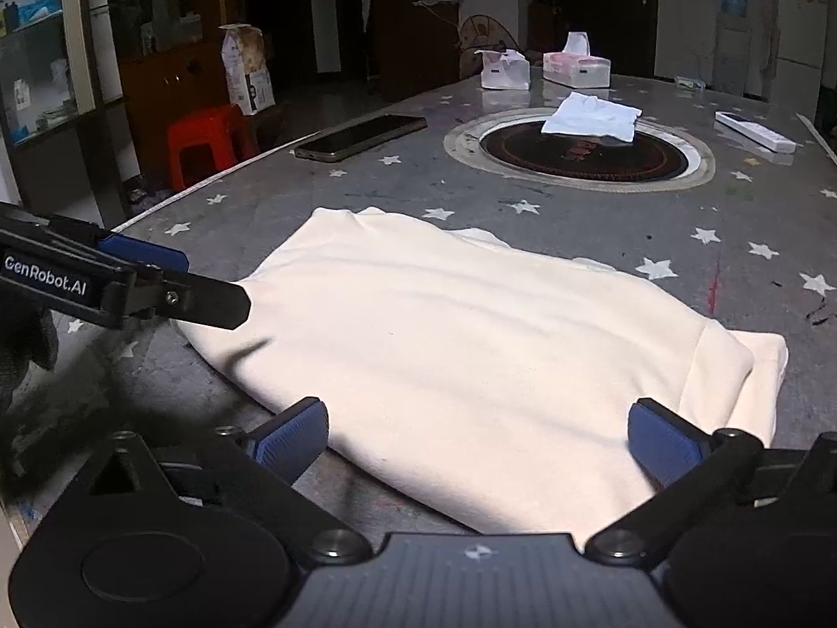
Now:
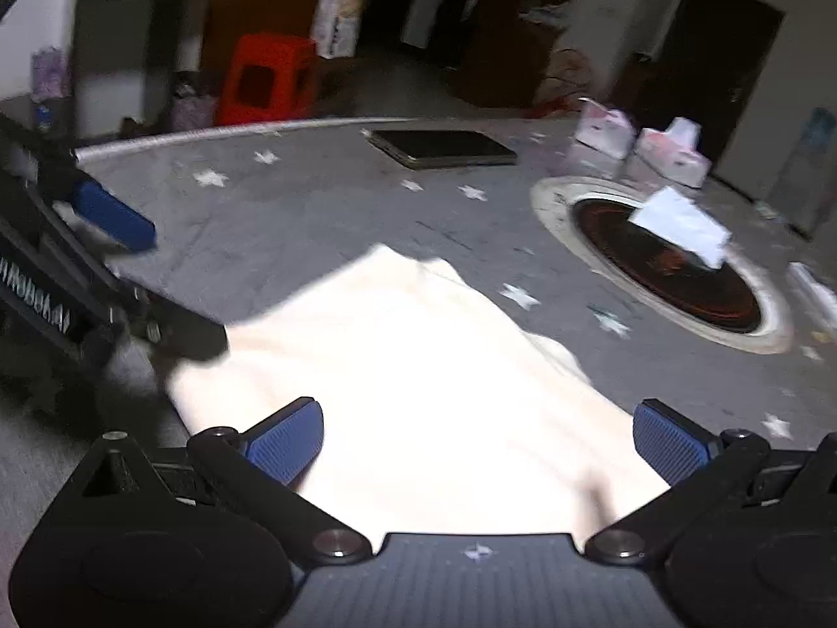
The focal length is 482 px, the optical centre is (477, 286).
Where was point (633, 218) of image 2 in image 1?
[544, 129]
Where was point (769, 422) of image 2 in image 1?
[697, 234]
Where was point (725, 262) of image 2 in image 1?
[639, 134]
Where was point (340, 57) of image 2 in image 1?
[264, 108]
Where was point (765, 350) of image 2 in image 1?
[688, 185]
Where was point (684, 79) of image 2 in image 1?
[590, 0]
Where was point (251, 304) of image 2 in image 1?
hidden
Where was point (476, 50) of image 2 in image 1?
[387, 51]
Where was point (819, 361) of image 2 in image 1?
[753, 179]
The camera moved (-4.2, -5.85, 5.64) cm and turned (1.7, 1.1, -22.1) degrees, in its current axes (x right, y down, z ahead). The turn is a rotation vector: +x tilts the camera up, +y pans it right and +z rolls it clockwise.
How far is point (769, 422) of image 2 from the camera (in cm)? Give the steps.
In image 1: (697, 234)
Lens distortion: too large to triangulate
Depth ≈ 27.2 cm
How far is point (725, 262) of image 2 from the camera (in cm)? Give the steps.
In image 1: (639, 134)
Lens distortion: too large to triangulate
Depth ≈ 51.4 cm
